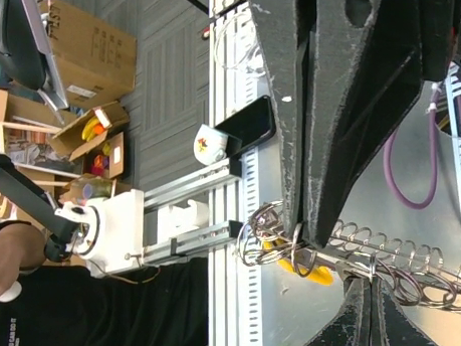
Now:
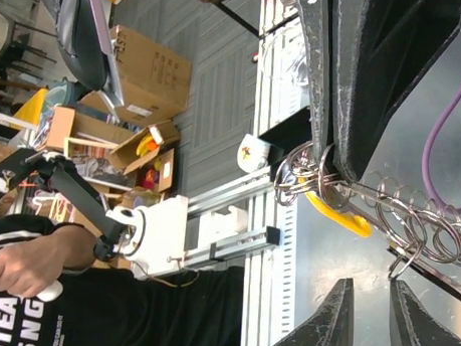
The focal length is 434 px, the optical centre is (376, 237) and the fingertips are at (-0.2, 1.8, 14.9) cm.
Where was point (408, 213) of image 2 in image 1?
[371, 264]
